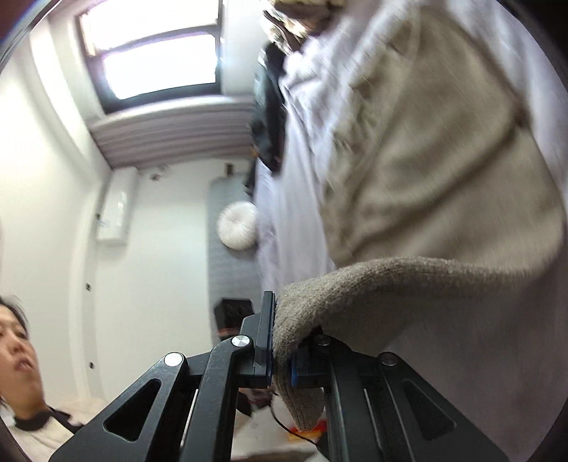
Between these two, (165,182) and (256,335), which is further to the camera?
(165,182)

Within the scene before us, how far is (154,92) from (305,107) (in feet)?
6.410

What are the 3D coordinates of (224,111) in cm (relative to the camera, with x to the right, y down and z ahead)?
(-50.2, -121.5, 172.0)

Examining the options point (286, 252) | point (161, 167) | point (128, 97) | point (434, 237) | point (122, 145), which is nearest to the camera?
point (434, 237)

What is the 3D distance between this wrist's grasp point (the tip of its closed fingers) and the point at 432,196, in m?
0.187

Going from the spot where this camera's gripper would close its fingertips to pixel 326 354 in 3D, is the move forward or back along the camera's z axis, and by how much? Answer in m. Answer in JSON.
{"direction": "back", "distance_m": 0.055}

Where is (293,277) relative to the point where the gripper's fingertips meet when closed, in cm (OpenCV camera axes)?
(5.1, 8.7, 64.1)

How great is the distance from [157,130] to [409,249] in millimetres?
2374

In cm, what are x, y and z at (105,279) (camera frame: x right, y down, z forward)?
(-184.1, 39.4, 176.1)

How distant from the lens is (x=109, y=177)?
202.0 cm

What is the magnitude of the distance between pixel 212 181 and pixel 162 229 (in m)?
0.752

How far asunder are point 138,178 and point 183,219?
3.099 ft

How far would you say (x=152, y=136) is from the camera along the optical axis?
5.985 feet

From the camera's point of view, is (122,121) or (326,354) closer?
(326,354)

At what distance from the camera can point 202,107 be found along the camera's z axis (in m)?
1.642

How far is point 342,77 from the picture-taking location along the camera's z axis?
300 mm

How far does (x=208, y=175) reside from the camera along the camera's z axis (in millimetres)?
2301

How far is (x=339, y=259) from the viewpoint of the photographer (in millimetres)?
426

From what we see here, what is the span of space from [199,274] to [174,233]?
20.09 inches

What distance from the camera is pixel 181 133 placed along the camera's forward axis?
188.9 cm

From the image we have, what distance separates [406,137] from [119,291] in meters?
2.432

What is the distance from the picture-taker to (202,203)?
7.137ft

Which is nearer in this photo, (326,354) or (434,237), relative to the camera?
(326,354)

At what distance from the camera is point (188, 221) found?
2091 millimetres

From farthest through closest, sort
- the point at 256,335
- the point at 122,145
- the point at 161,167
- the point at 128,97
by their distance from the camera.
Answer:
the point at 161,167 → the point at 122,145 → the point at 128,97 → the point at 256,335

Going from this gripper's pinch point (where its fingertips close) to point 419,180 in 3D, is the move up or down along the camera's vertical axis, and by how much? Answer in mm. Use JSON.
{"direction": "up", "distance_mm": 104}

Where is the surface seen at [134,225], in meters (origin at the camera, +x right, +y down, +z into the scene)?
(-1.583, -0.185, 2.023)
